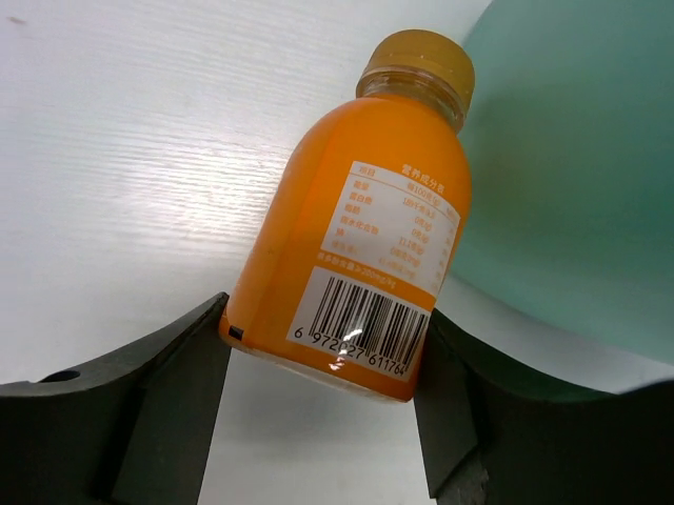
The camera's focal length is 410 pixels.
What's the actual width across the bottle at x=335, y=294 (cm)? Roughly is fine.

The bottle at x=335, y=294: about 5 cm.

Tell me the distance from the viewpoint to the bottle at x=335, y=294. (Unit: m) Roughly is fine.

Its depth is about 0.10 m.

